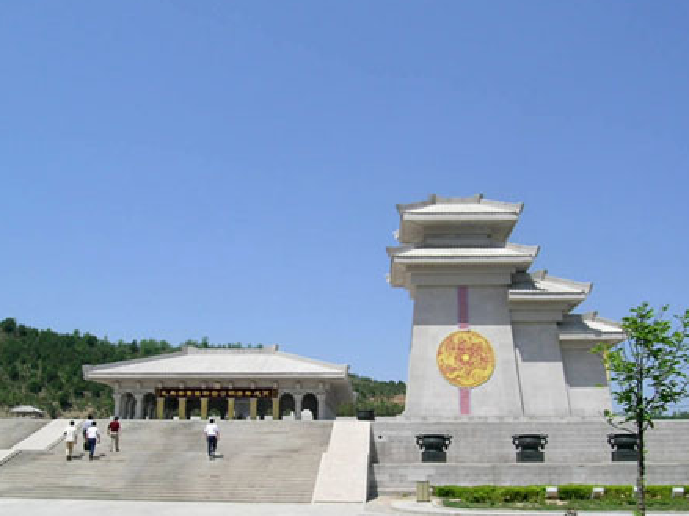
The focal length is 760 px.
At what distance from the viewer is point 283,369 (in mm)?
34984

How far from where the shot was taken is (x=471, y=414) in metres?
29.2

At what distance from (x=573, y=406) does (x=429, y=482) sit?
39.6ft

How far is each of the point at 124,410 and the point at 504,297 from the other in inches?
745

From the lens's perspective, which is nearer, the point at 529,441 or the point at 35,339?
the point at 529,441

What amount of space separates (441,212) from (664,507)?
618 inches

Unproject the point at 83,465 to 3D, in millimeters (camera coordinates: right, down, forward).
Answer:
(-7993, 6357, 23247)

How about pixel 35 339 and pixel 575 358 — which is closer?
pixel 575 358

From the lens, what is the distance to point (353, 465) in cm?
2270

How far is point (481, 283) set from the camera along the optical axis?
31.2 metres

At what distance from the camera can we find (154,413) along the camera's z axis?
37.6 metres

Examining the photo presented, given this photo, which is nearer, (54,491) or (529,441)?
(54,491)

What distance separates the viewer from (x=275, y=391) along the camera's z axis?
116 ft

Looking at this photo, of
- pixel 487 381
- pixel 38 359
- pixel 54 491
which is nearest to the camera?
pixel 54 491

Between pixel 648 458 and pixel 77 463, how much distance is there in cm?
1839

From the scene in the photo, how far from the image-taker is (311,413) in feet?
122

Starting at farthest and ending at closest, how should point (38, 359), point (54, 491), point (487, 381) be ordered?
point (38, 359), point (487, 381), point (54, 491)

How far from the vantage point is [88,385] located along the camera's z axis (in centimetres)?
6297

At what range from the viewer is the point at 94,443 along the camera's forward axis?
23716 millimetres

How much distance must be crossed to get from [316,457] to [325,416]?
12581 millimetres

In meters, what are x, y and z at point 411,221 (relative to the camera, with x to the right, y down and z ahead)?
(2.81, -1.50, 31.72)

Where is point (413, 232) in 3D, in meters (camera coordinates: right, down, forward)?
(2.98, -1.08, 32.93)

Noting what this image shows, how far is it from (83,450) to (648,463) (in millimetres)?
18236
